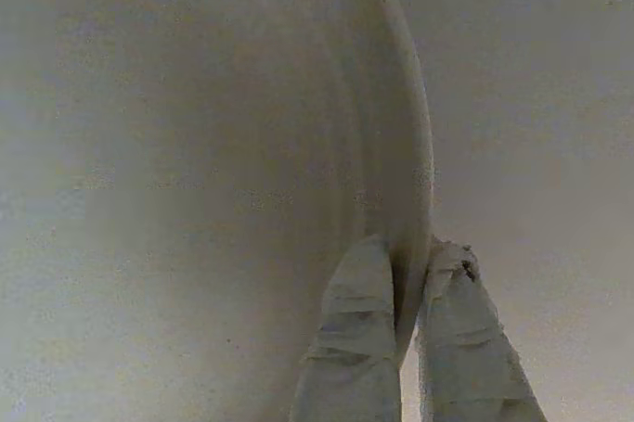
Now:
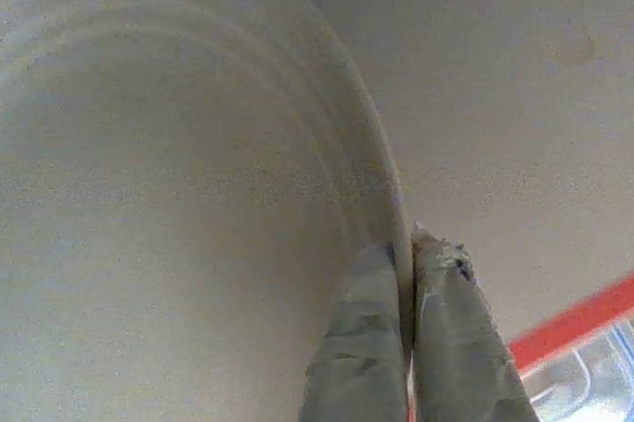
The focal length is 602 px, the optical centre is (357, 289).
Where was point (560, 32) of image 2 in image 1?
out of view
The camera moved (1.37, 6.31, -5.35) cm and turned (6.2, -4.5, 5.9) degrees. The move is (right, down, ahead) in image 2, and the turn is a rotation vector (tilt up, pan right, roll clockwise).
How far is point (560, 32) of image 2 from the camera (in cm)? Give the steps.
Match in image 1: out of view, so can't triangulate
Estimated depth ≈ 18.9 cm
